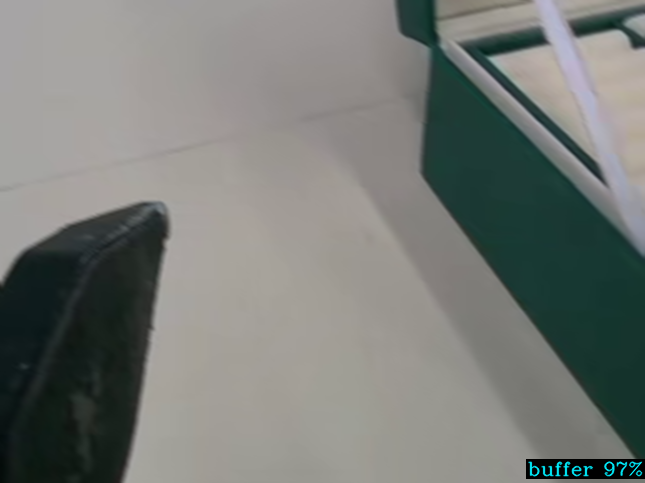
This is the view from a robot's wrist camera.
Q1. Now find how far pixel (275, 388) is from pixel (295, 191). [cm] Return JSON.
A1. {"value_cm": 9.0}

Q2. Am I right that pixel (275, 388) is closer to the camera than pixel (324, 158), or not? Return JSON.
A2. {"value": true}

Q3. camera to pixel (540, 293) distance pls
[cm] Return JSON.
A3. {"value_cm": 23.5}

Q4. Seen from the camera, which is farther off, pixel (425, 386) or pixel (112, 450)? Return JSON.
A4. {"value": "pixel (425, 386)"}

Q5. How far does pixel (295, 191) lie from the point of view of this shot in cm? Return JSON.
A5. {"value_cm": 29.8}

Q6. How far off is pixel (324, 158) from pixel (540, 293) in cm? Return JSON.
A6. {"value_cm": 11.3}

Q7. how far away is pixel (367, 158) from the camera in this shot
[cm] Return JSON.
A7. {"value_cm": 31.0}

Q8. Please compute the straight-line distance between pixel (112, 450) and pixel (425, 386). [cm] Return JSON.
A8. {"value_cm": 16.2}

